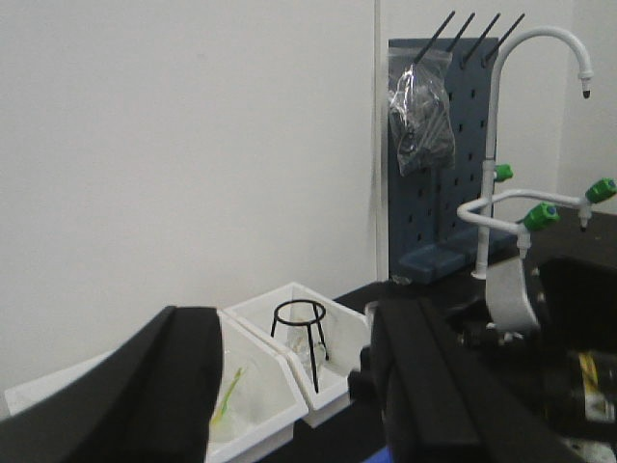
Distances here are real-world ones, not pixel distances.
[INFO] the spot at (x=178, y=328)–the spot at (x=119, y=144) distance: 65.3 centimetres
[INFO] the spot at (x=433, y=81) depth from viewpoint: 104.3 centimetres
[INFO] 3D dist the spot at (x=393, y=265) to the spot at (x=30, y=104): 80.7 centimetres
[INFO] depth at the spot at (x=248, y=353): 71.0 centimetres
